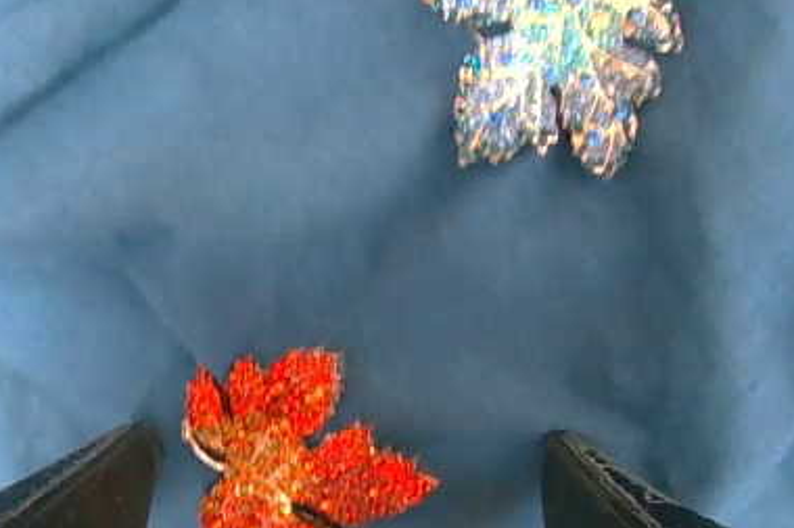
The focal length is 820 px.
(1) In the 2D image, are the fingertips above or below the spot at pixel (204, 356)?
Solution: below
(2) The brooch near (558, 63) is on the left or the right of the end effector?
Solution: right
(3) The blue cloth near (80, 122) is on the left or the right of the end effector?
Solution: left
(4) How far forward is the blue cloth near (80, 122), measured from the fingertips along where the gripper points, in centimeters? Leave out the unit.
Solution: 2.7
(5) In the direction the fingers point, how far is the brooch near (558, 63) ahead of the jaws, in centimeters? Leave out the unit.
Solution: 3.4
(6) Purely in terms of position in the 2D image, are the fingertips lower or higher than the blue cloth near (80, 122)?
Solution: lower
